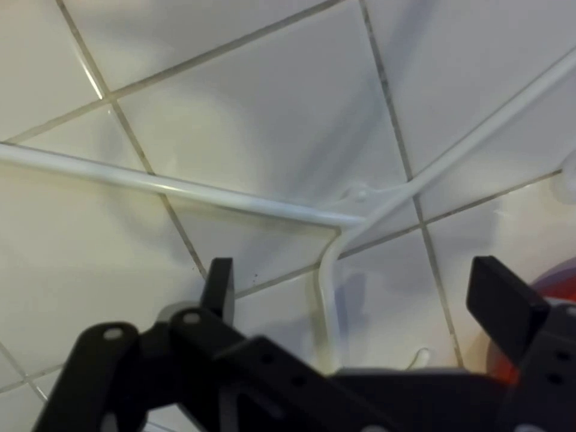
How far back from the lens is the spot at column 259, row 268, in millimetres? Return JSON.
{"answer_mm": 222}
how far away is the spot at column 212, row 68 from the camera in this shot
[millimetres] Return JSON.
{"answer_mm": 183}
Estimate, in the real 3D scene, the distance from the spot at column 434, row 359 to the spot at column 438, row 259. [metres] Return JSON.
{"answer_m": 0.065}
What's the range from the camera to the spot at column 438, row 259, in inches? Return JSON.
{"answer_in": 9.1}
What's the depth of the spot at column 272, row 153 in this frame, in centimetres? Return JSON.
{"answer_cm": 20.0}
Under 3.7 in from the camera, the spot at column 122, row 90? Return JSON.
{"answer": false}
